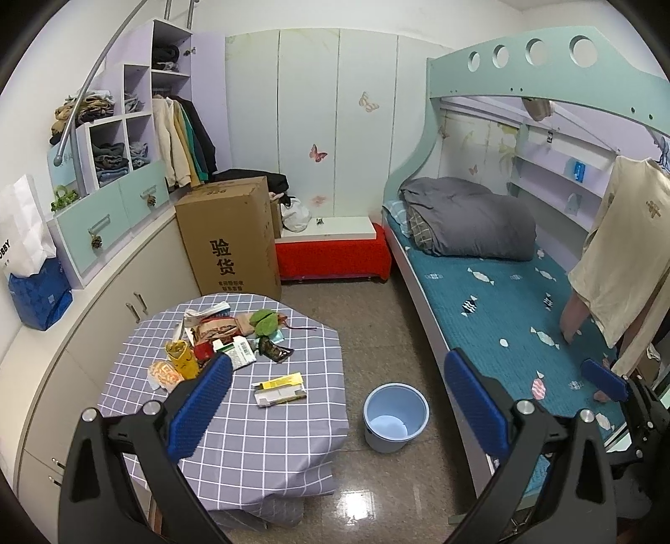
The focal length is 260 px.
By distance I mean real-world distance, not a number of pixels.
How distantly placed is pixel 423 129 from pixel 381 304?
1.29 m

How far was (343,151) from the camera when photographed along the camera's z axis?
65.10 inches

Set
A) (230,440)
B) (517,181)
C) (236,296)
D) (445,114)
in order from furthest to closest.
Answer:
(517,181)
(445,114)
(236,296)
(230,440)

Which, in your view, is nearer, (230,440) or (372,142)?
(230,440)

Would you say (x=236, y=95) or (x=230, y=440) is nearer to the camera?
(x=230, y=440)

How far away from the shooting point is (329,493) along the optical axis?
366 millimetres

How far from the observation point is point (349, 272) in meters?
1.80

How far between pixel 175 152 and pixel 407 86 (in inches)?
60.55

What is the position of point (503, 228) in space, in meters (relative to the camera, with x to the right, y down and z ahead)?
(0.984, -0.302, 1.267)

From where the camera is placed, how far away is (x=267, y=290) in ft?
4.71

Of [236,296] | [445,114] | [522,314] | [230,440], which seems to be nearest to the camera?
[230,440]

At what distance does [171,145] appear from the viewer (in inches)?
40.81

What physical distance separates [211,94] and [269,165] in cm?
70.8

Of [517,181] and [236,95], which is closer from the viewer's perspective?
[236,95]

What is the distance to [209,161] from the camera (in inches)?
53.37

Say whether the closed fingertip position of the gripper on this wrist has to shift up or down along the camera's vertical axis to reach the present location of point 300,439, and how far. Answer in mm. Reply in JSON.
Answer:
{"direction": "down", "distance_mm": 239}

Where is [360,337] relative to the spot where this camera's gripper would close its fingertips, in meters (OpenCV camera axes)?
(0.137, 0.306, 1.353)

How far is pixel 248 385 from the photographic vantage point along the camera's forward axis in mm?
463

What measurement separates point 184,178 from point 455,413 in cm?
170.3

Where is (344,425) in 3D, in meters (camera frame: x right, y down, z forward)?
(0.012, 0.261, 0.410)

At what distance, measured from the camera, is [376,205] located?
6.285ft

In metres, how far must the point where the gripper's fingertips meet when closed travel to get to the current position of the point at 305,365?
0.41

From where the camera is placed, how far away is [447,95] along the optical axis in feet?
3.73

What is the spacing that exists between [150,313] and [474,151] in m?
2.35

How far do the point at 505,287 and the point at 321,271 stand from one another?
1187 millimetres

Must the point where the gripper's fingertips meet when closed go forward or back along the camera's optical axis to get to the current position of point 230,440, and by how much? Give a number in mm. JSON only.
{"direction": "forward", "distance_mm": 233}

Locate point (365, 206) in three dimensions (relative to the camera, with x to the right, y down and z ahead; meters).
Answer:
(0.217, -0.564, 1.916)
